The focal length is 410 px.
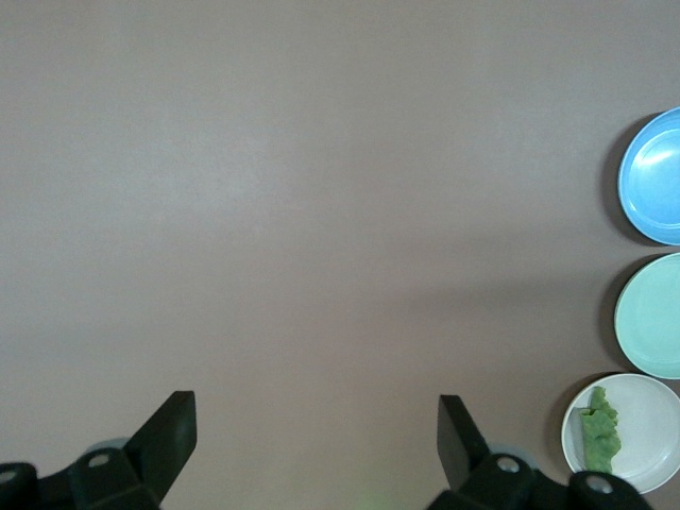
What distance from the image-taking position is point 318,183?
0.611 m

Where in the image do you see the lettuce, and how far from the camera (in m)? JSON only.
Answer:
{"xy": [600, 430], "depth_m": 0.634}

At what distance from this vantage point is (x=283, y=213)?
0.617m

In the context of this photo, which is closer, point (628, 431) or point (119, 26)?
point (119, 26)

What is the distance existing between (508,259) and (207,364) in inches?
19.50

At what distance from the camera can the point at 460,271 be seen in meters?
0.627

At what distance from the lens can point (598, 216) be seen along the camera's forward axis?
614mm

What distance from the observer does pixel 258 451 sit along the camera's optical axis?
0.670m

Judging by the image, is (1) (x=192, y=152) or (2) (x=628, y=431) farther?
(2) (x=628, y=431)

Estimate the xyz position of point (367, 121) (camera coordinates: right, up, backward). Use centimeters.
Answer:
(3.4, 20.0, -59.8)

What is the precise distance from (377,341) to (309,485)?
0.887 ft

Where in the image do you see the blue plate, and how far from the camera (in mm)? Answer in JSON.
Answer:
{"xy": [656, 174], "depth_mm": 597}

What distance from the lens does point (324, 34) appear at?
0.581 metres

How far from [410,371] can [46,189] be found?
62.1 centimetres

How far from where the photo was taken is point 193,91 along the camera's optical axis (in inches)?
23.36

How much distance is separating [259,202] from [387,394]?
36.0 cm

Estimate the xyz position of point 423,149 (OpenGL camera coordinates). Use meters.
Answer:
(0.117, 0.162, -0.603)

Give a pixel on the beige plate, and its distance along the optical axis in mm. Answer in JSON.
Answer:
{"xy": [647, 426], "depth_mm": 651}

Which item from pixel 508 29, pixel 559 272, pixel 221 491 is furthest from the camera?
pixel 221 491

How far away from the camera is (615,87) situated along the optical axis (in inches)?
23.19
